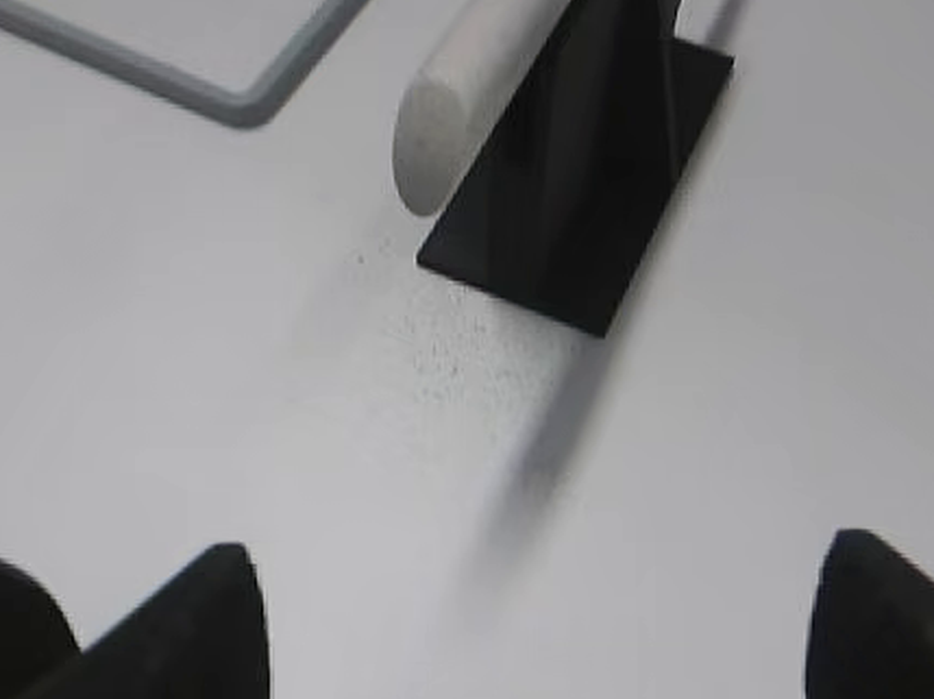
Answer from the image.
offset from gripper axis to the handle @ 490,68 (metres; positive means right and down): (-0.010, -0.039)
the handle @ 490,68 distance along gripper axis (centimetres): 16.6
